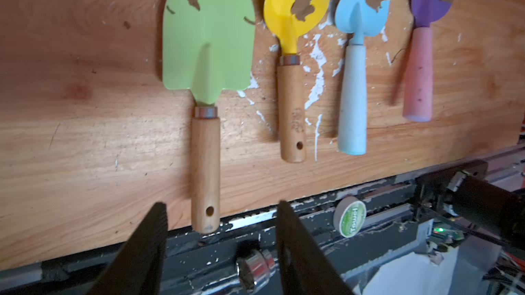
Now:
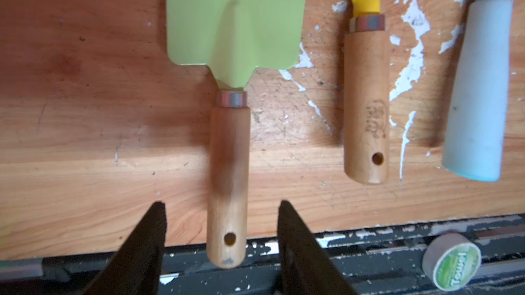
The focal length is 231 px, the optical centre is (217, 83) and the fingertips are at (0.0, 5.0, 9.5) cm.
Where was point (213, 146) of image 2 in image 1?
[194, 148]
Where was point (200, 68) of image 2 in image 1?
[183, 91]
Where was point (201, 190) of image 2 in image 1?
[182, 183]
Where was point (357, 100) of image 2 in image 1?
[286, 109]
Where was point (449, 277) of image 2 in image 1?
[348, 226]
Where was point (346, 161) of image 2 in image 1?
[282, 151]
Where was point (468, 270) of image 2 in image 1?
[359, 220]
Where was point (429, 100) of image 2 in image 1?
[329, 106]
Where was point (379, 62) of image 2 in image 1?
[297, 84]
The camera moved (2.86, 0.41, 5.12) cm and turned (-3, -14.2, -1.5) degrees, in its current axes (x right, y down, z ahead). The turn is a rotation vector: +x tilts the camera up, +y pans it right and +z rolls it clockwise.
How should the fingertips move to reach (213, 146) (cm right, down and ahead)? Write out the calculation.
Same point in image 1: (194, 148)
Lens distortion: small
Corrected for the turn = (194, 148) rotated by (3, 14.2, 1.5) degrees = (250, 136)
Disparity in x = 250 − 213 = 37 px
Pixels from centre = 250 − 217 = 33 px
Depth = (focal length × move right − pixels from centre × move ahead) ÷ disparity = (231 × 2.86 − 33 × 5.12) ÷ 37 = (660.66 − 168.96) ÷ 37 = 491.7 ÷ 37 = 13.3 cm
Right of the camera ≈ -0.2 cm
Down from the camera ≈ 3.4 cm
Offset = (right, down, depth) − fingertips = (-0.2, 3.4, 13.3) − (0.0, 5.0, 9.5) = (-0.2, -1.6, 3.8) cm
Between the fingers? no
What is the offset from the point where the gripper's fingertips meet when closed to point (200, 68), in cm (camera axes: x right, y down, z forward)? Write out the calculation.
Same point in image 1: (183, 91)
Lens distortion: small
Corrected for the turn = (183, 91) rotated by (3, 14.2, 1.5) degrees = (241, 79)
Disparity in x = 241 − 200 = 41 px
Pixels from centre = 241 − 217 = 24 px
Depth = (focal length × move right − pixels from centre × move ahead) ÷ disparity = (231 × 2.86 − 24 × 5.12) ÷ 41 = (660.66 − 122.88) ÷ 41 = 537.78 ÷ 41 = 13.1 cm
Right of the camera = (x − centre x) × depth ÷ focal length = (200 − 217) × 13.1 ÷ 231 = -1.0 cm
Down from the camera = (y − centre y) × depth ÷ focal length = (68 − 83) × 13.1 ÷ 231 = -0.9 cm
Offset = (right, down, depth) − fingertips = (-1.0, -0.9, 13.1) − (0.0, 5.0, 9.5) = (-1.0, -5.9, 3.6) cm
Between the fingers? no
